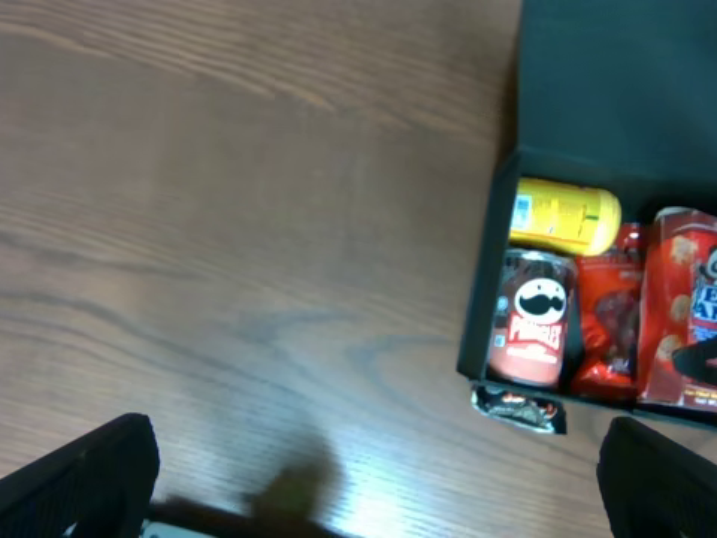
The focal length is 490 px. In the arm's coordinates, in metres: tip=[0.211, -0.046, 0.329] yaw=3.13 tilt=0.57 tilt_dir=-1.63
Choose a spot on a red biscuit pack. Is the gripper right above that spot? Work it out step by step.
Red biscuit pack: pixel (701, 247)
Where the gripper would land: (361, 351)
Error right in the image ≈ 0.248 m
Error up in the image ≈ 0.082 m
Image right, in the arm's axes = (cos(yaw), sin(yaw)) = (cos(3.13), sin(3.13)) = (-1.000, 0.012)
Image up, in the arm's axes = (-sin(yaw), cos(yaw)) = (-0.012, -1.000)
Move = error right × image right + error up × image up = 0.248 × (-1.000, 0.012) + 0.082 × (-0.012, -1.000) = (-0.249, -0.079) m
Goal = tip + move = (0.211, -0.046) + (-0.249, -0.079) = (-0.038, -0.125) m
Length of the move = √((-0.249)² + (-0.079)²) = 0.261 m
Lined up (within 0.02 m)? 0.261 ≥ 0.02, so no
